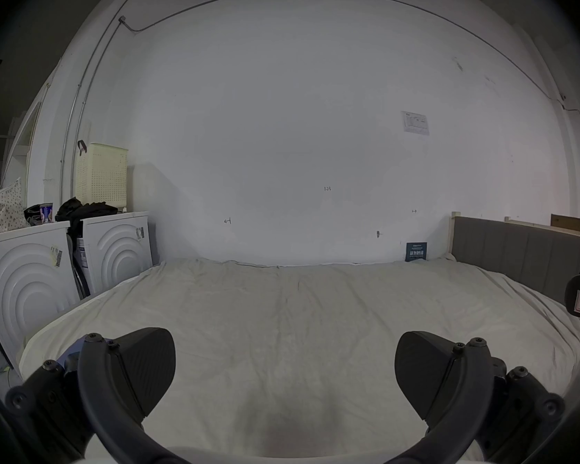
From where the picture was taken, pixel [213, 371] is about 337 millimeters away.
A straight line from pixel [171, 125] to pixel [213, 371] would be 1560 millimeters long.
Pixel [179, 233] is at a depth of 1276 millimeters.
